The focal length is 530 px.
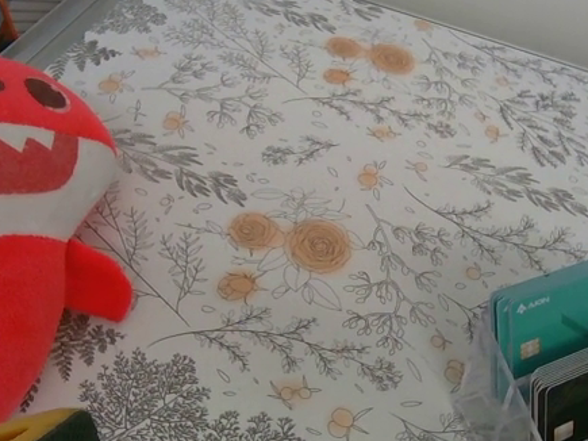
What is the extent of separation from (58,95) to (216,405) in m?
0.17

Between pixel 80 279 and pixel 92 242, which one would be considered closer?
pixel 80 279

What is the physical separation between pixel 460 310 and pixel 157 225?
7.35 inches

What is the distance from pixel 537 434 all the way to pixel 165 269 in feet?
0.68

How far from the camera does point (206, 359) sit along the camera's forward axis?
0.913 feet

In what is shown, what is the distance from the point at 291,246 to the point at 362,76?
17.6 cm

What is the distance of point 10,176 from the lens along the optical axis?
0.793 feet

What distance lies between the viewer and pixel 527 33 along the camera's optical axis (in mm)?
518

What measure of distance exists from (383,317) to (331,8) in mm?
304

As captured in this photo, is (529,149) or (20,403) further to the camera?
(529,149)

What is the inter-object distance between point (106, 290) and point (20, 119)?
0.294ft

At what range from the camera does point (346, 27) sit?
18.26 inches

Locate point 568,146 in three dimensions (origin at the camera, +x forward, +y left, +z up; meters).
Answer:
(0.401, -0.216, 0.058)

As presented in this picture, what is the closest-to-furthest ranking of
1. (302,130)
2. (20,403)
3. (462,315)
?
(20,403), (462,315), (302,130)

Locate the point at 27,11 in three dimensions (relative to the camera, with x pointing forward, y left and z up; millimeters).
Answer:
(489, 231, 182)

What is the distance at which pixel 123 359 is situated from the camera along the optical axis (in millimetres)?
275

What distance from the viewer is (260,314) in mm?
295

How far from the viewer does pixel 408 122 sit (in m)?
0.40

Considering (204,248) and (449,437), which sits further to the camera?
(204,248)

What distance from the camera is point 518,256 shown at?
1.096 feet

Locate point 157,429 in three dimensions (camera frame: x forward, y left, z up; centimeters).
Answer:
(25.5, 6.4, -9.9)

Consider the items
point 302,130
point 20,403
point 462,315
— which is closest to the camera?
point 20,403

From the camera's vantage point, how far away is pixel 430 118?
405 millimetres
